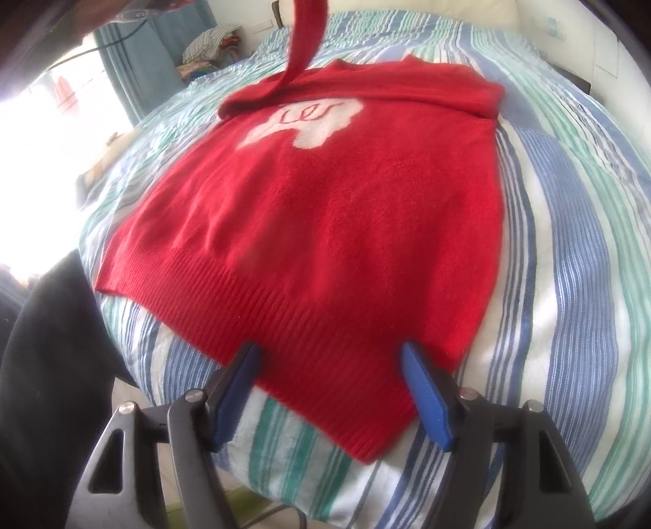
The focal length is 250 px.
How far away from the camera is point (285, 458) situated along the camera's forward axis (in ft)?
0.307

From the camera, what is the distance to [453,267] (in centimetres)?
10.7

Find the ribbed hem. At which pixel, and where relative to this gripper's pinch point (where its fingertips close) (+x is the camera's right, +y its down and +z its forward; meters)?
(285, 322), offset (-0.021, -0.017, -0.017)

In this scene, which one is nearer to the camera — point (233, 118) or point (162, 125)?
point (233, 118)

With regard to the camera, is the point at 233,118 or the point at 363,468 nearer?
the point at 363,468

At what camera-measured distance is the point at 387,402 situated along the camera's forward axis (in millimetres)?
92

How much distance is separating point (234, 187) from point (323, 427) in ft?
0.537

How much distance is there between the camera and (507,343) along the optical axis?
86 millimetres

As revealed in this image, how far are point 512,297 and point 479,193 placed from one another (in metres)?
0.064

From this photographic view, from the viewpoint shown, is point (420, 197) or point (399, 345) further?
point (420, 197)

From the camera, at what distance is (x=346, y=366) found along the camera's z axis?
0.101m

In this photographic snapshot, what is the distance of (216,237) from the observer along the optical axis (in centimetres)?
14.5

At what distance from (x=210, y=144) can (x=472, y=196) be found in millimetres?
282

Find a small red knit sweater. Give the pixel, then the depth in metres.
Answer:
(338, 220), 0.131 metres

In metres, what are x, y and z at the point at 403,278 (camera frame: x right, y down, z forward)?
(0.034, -0.001, 0.110)

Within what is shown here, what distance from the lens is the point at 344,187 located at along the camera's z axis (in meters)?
0.142

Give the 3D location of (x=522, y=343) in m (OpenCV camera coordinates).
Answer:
(0.085, 0.028, 0.083)

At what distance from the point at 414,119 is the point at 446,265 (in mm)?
146

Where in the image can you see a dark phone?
(88,183)

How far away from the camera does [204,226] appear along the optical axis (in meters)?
0.156
